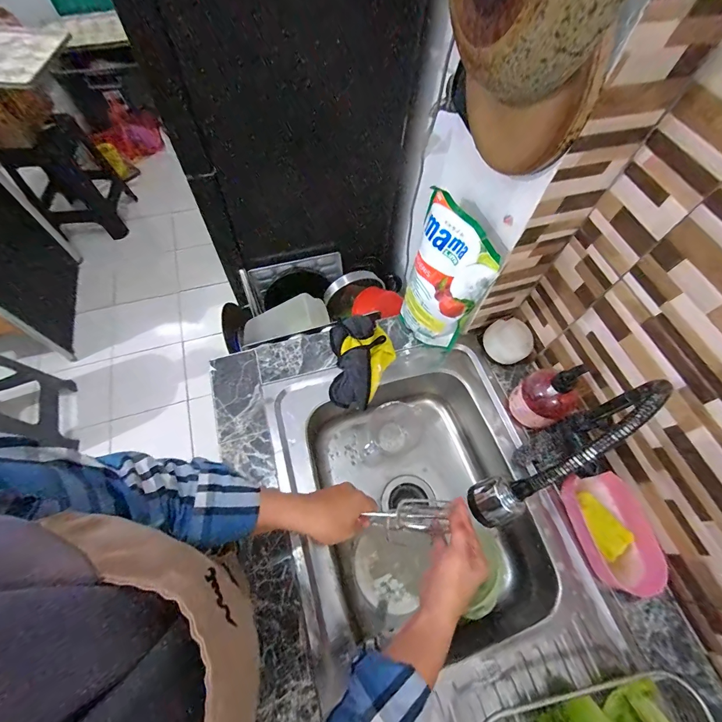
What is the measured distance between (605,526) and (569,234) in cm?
44.3

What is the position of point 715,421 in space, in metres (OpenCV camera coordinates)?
(0.400, 0.069, 0.382)

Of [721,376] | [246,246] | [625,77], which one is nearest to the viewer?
[625,77]

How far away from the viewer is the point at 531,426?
1.915 feet

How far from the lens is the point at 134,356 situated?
1509mm

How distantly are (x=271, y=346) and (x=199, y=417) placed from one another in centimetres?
97.8

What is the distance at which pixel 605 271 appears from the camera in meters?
0.47

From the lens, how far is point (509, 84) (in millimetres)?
324

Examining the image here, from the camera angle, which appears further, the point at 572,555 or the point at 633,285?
the point at 572,555

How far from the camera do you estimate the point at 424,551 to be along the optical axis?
1.744 ft

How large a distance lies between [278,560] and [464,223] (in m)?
0.57

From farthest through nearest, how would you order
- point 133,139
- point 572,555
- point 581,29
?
point 133,139 > point 572,555 > point 581,29

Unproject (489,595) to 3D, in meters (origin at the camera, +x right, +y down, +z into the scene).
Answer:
(0.197, 0.359, 0.519)

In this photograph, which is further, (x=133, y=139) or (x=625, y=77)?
(x=133, y=139)

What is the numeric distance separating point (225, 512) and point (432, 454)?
45.7 cm

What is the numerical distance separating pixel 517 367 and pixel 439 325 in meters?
0.19

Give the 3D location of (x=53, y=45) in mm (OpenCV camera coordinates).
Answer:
(-1146, -1174, 1260)

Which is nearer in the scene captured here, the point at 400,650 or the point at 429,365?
the point at 400,650

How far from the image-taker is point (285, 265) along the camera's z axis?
106.8cm

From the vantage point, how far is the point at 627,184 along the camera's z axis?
0.41 meters

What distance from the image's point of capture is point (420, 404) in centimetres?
74.7

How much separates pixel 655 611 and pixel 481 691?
27.3 cm

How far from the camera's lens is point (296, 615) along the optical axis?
0.47m
